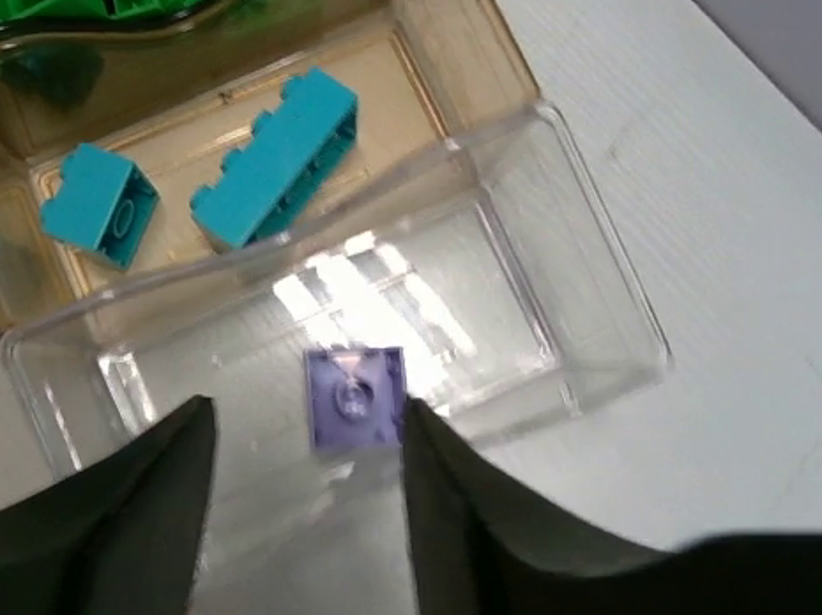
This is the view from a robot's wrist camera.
Is the cyan lego at [106, 202] right or left of the gripper's fingertips from this viewpoint?
left

In the picture, is the pale purple lego at [357, 384] further left or further right than the cyan lego at [106, 202]?
right

Which way does the cyan lego at [106, 202] have to go in the picture to reach the pale purple lego at [357, 384]? Up or down?
down

If the gripper travels 0.088 m the way it's pointing, do its fingertips stop short of the point level with the pale purple lego at [357, 384]? Yes or no?
no

In the direction the gripper is pointing, would moving 0.05 m take the fingertips beyond the cyan lego at [106, 202]? Yes or no?
no

